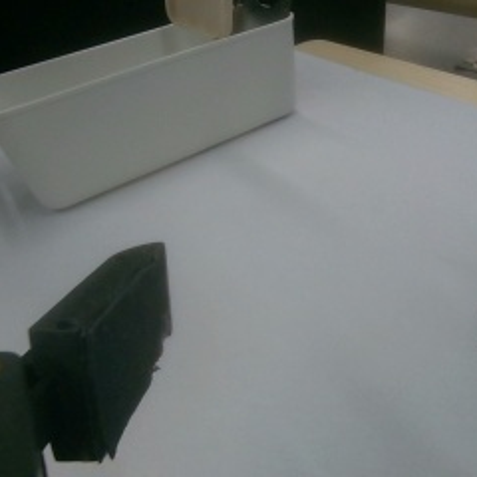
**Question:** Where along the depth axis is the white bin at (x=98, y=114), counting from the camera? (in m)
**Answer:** 0.338

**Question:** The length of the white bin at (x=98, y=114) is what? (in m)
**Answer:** 0.256

